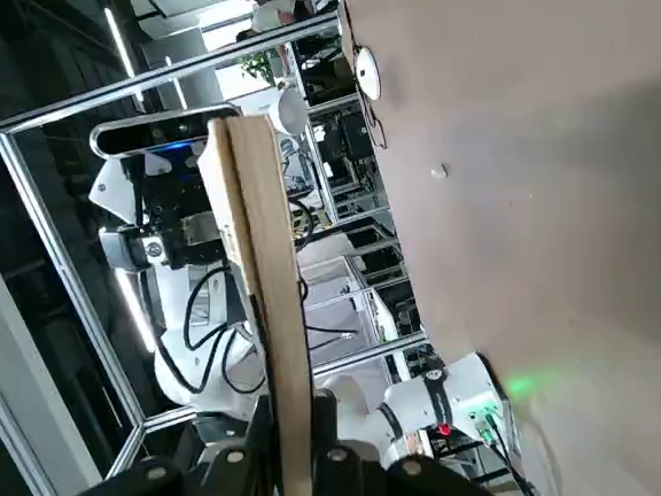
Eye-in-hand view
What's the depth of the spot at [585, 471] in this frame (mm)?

Around 676 millimeters.

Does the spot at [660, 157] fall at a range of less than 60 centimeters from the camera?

yes

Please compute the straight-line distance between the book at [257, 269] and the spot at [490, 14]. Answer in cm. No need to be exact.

About 57 centimeters, straight-line.

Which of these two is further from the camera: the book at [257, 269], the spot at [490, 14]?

The spot at [490, 14] is deeper.

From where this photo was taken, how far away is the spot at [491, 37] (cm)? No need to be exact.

Approximately 57 centimeters.

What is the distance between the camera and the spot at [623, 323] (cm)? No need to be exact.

I'd say 48 centimeters.

